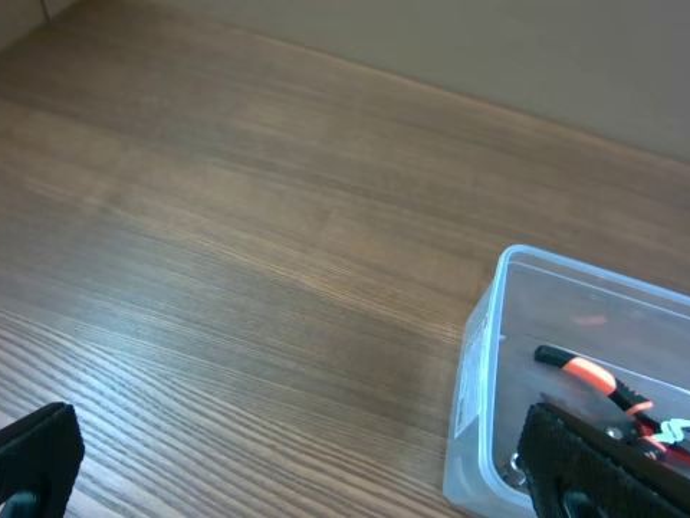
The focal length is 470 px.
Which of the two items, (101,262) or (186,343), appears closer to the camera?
(186,343)

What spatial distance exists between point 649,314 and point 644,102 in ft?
1.15

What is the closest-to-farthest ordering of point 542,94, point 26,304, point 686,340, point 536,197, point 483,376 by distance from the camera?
1. point 483,376
2. point 26,304
3. point 686,340
4. point 536,197
5. point 542,94

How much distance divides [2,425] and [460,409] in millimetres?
332

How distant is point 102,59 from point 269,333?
0.44m

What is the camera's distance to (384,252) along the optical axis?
465 millimetres

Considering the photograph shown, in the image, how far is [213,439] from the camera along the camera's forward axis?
334 millimetres

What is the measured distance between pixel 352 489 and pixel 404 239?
241mm

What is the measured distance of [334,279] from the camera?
435 mm

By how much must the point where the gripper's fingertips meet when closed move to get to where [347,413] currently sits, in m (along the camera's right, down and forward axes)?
(0.010, 0.086, 0.270)

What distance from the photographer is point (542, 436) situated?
0.09m

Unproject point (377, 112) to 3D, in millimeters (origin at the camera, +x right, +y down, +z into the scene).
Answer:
(39, -184, 594)

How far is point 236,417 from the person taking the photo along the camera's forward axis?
1.136 ft

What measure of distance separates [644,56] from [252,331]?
0.54m

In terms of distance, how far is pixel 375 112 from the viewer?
593mm

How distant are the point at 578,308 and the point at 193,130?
0.43m

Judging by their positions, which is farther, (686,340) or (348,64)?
(348,64)

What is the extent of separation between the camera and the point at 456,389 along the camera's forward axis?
38.4 centimetres

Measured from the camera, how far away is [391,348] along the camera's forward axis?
0.40 m

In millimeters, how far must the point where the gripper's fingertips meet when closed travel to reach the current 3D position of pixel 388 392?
299

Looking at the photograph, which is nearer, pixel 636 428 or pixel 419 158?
pixel 636 428

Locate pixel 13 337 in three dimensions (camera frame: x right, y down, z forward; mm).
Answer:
(-264, 63, 348)

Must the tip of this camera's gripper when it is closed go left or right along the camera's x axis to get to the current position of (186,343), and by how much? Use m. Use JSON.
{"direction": "left", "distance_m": 0.121}

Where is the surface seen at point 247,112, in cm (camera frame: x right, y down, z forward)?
(-11.8, -17.6, 55.4)

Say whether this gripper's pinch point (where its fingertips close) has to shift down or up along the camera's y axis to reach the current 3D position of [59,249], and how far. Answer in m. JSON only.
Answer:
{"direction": "up", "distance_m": 0.043}

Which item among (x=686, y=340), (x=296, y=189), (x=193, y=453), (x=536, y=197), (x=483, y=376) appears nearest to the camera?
(x=483, y=376)

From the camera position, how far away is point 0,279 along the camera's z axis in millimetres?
374
